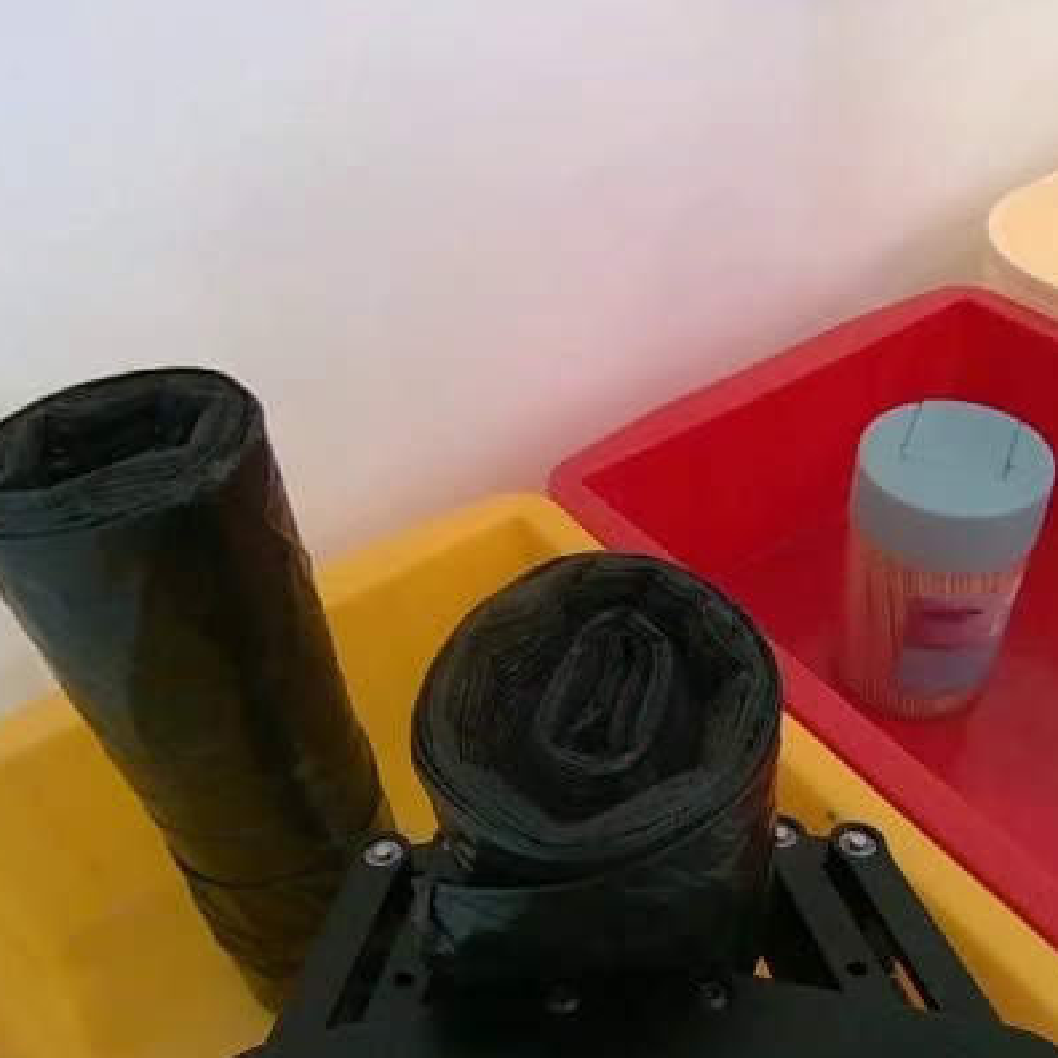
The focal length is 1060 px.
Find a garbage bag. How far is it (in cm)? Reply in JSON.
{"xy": [121, 508], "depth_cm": 15.1}
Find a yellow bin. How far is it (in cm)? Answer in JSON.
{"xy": [76, 995], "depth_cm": 26.3}
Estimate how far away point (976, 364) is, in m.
0.36
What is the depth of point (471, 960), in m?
0.12
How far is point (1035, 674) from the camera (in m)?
0.32
